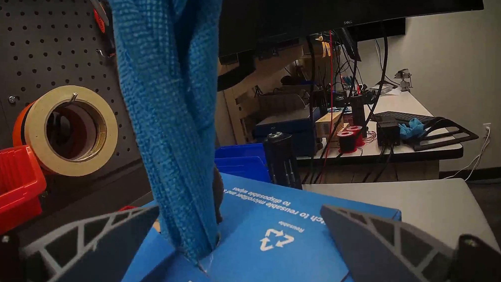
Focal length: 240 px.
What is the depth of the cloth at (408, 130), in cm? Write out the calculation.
Actual size ~ 8.0 cm
Edges: (400, 134), (423, 124)
Size in pixels = sqrt((423 - 400)**2 + (134 - 124)**2) = 25 px
Distance from the camera = focal length * actual size / size in pixels = 240 * 8.0 / 25 = 76.8 cm
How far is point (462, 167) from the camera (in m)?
1.847
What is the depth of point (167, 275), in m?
0.114
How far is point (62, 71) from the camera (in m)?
0.379
